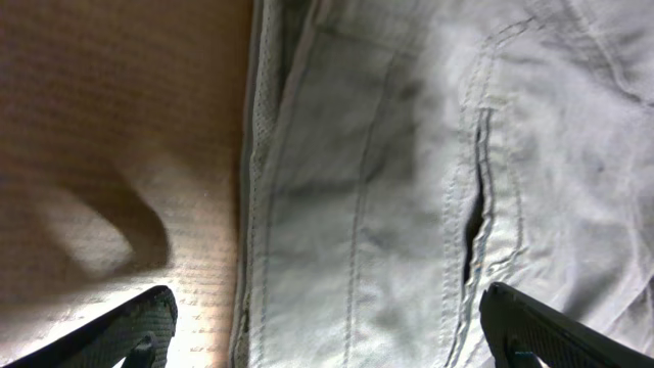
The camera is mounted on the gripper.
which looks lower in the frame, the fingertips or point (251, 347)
point (251, 347)

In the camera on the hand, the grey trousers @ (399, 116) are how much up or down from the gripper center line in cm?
up by 3.6 cm

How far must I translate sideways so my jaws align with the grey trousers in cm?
right by 3.0 cm

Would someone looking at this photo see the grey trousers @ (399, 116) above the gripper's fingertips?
yes

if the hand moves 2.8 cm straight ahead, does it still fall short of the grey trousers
yes

